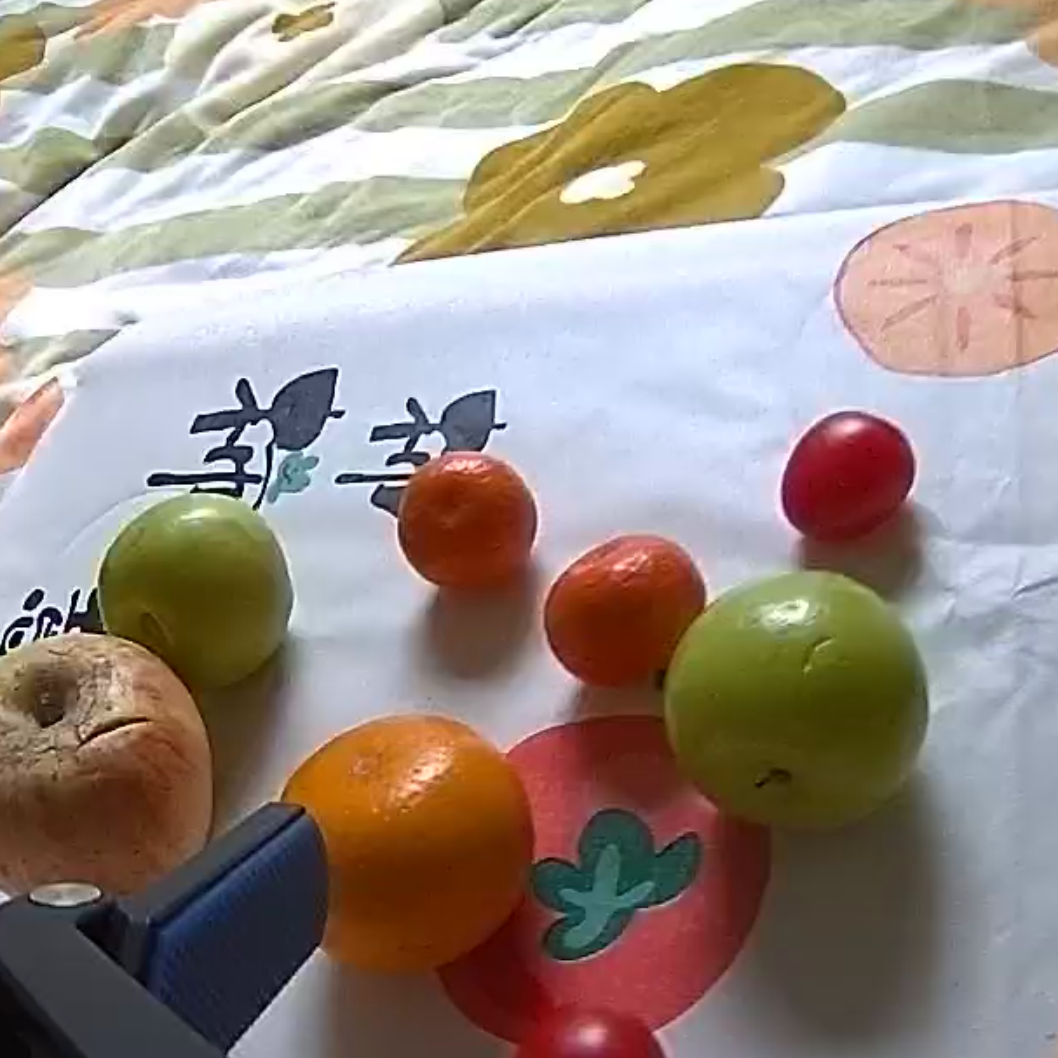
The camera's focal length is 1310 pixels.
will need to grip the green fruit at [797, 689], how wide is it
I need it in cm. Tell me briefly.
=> Somewhere near 5.3 centimetres.
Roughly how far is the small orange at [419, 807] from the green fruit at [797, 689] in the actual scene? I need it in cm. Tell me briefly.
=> Straight line: 8.1 centimetres.
